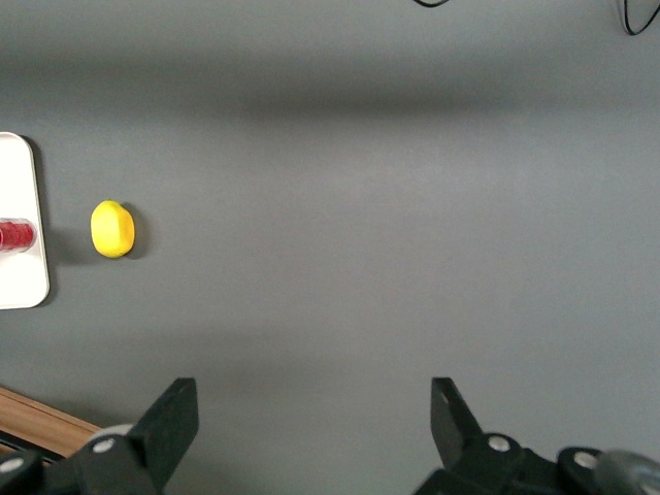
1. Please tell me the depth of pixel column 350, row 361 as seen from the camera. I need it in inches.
approx. 24.0 in
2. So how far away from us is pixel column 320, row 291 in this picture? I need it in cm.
approx. 59.6 cm
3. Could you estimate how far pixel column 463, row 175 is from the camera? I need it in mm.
approx. 579 mm
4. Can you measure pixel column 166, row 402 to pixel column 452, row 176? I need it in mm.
approx. 524 mm
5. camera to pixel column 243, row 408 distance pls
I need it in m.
approx. 0.618 m
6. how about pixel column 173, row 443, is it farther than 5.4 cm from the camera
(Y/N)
Y
